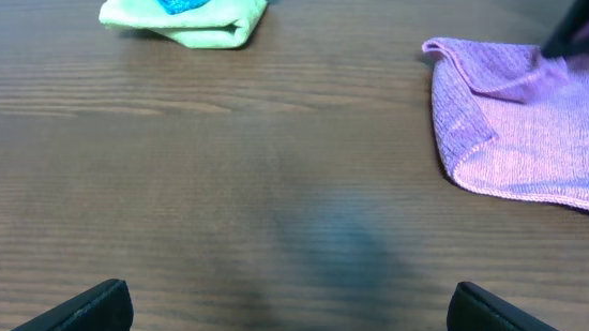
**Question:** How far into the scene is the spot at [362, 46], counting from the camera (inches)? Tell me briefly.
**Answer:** The z-distance from the camera to the spot at [362, 46] is 14.8 inches.

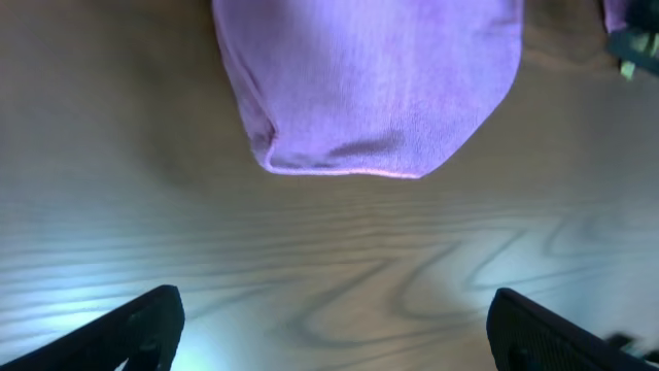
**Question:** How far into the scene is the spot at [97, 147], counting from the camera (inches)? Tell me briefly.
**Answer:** The z-distance from the camera to the spot at [97, 147] is 7.5 inches.

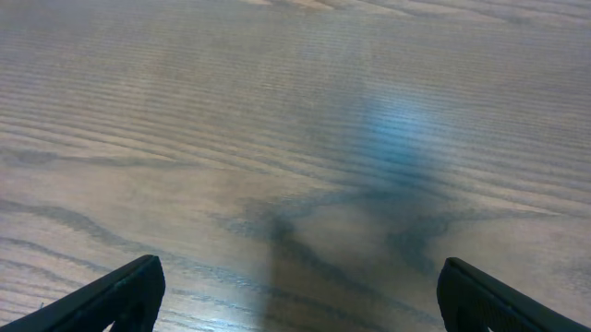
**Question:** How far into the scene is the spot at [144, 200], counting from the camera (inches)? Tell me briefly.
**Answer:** The z-distance from the camera to the spot at [144, 200] is 8.6 inches.

